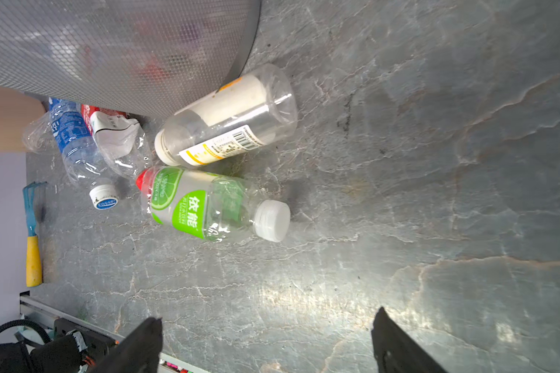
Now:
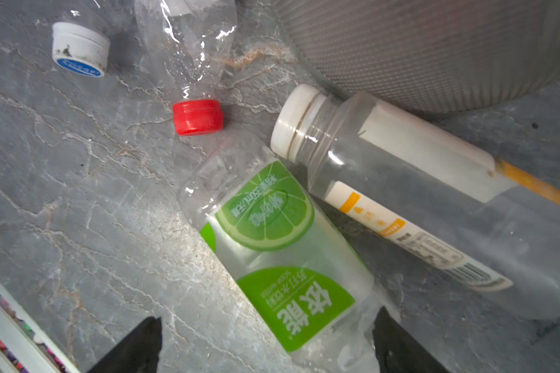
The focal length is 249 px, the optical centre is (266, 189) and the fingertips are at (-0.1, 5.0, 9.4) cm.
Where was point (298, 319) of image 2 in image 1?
[194, 218]
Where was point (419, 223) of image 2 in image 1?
[208, 139]
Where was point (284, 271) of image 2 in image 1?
[179, 204]
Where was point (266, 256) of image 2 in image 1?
[171, 204]
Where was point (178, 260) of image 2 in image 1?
[184, 256]
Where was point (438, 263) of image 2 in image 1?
[240, 147]
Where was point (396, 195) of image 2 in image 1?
[193, 137]
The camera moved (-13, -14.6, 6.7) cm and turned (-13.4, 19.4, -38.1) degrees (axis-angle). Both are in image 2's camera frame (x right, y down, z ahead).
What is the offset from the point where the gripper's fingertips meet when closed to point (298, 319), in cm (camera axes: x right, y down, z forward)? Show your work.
In image 1: (194, 218)
Lens distortion: small
With the camera's turn undone = (194, 218) rotated by (13.4, -19.4, 38.1) degrees = (109, 71)
Shift in y = 71 - 319 = -248 px
Pixels from centre = 71 - 189 = -118 px
Depth = (focal length · move down - pixels from centre · move ahead) / shift = (249 · (-14.6) - (-118) · 6.7) / (-248) = (-3635.4 - (-790.6)) / (-248) = -2844.8 / (-248) = 11.5 cm
Right of the camera ≈ 1.5 cm
Down from the camera ≈ 5.6 cm
From the fingertips = (right, down, depth) - fingertips = (1.5, 5.6, 11.5) - (-0.1, 5.0, 9.4) = (1.6, 0.6, 2.1) cm
Between the fingers? no
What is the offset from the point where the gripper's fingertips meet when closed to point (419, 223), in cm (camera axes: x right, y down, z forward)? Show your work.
In image 1: (208, 139)
Lens distortion: small
With the camera's turn undone = (208, 139) rotated by (13.4, -19.4, 38.1) degrees = (182, 4)
Shift in x = 182 - 419 = -237 px
Pixels from centre = 182 - 266 = -84 px
Depth = (focal length · move right - pixels from centre · move ahead) / shift = (249 · (-13) - (-84) · 6.7) / (-237) = (-3237 - (-562.8)) / (-237) = -2674.2 / (-237) = 11.3 cm
Right of the camera = (x - centre x) · depth / focal length = (419 - 266) · 11.3 / 249 = 6.9 cm
Down from the camera = (y - centre y) · depth / focal length = (223 - 189) · 11.3 / 249 = 1.5 cm
From the fingertips = (right, down, depth) - fingertips = (6.9, 1.5, 11.3) - (-0.1, 5.0, 9.4) = (7.0, -3.5, 1.9) cm
Between the fingers? no
